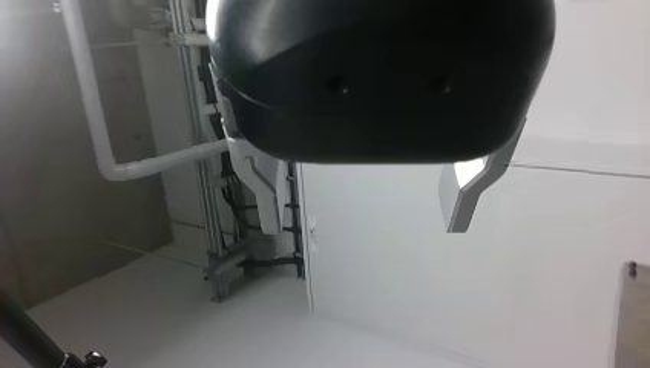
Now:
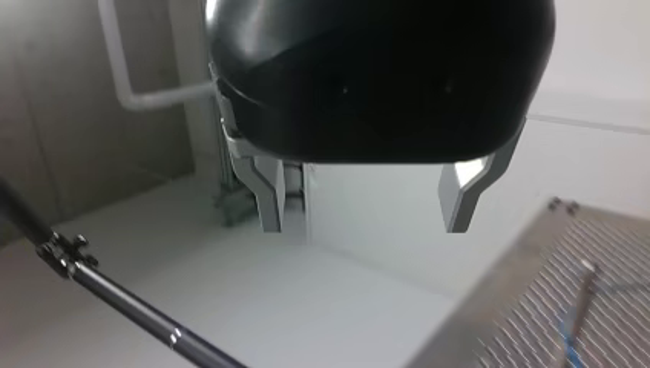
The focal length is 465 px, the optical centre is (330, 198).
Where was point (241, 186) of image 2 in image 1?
[231, 254]
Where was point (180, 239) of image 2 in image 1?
[166, 320]
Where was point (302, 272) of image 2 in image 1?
[309, 348]
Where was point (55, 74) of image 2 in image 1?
[24, 146]
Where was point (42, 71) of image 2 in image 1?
[9, 143]
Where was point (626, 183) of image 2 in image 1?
out of view
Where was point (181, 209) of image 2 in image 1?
[164, 284]
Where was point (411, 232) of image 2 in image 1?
[428, 296]
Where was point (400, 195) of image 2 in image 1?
[414, 257]
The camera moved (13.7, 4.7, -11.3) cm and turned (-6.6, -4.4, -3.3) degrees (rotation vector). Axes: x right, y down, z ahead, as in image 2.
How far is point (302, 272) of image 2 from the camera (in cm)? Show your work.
In image 1: (309, 348)
Lens distortion: small
With the camera's turn undone = (309, 348) rotated by (6.6, 4.4, 3.3) degrees = (338, 290)
Disparity in x = 338 - 302 = 36 px
Pixels from centre = 338 - 330 = 8 px
Depth = (focal length * move right - pixels from centre * move ahead) / disparity = (465 * 13.7 - 8 * (-11.3)) / 36 = (6370.5 - (-90.4)) / 36 = 6460.9 / 36 = 179.5 cm
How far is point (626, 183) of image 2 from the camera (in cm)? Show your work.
In image 1: out of view, so can't triangulate
Estimated depth: about 114.6 cm
